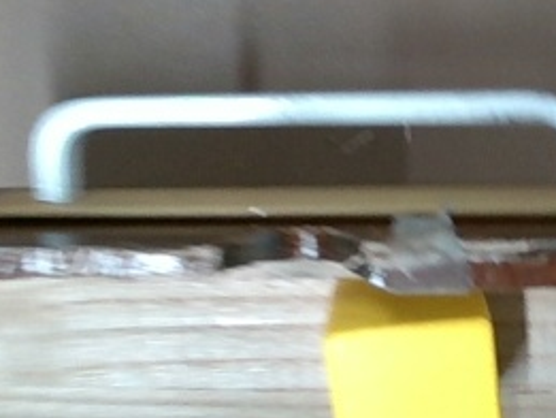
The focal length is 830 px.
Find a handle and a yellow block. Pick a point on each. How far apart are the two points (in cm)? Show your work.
Handle: at (54, 141), depth ≈ 24.4 cm
Yellow block: at (410, 359), depth ≈ 23.6 cm
Gap across the image ≈ 12.2 cm
Depth gap = 24.4 − 23.6 = 0.8 cm
Total distance = √(gap across the image² + depth gap²) = √(12.2² + 0.8²) = 12.2 cm
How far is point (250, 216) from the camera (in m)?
0.24
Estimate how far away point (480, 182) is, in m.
0.40
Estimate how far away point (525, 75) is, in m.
0.38
